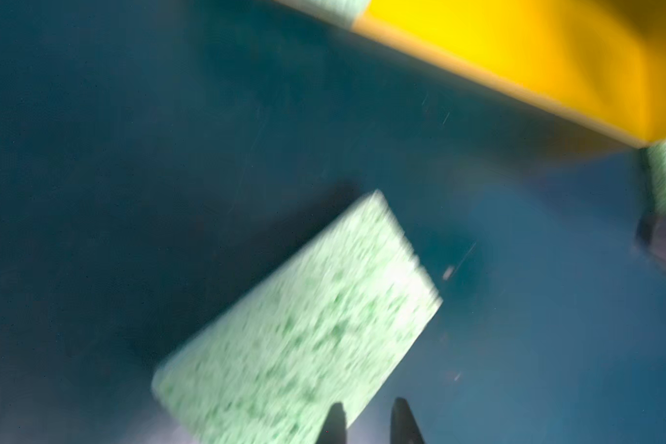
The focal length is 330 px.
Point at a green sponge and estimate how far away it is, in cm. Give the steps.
Pixel: (308, 344)
Edges: (259, 284), (362, 409)
Span in the image = √((362 - 259)² + (409 - 284)²) = 162 px
Physical span ≈ 7.2 cm
Distance from the camera = focal length · physical span / span in the image = 330 · 7.2 / 162 = 14.7 cm
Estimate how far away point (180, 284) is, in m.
0.13
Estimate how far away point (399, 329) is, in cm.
16.4
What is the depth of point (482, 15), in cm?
22.9
